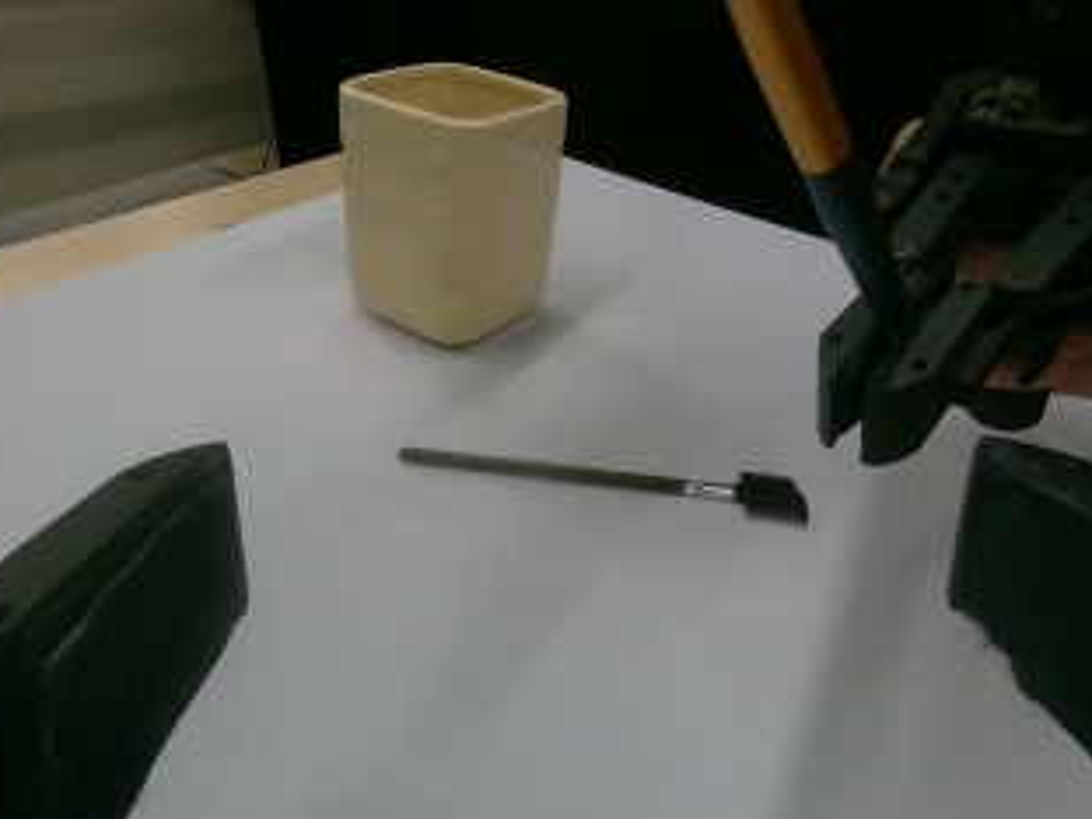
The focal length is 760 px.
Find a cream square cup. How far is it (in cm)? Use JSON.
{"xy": [453, 127], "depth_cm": 30.1}
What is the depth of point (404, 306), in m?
0.362
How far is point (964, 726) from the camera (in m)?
0.230
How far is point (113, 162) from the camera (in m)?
1.446
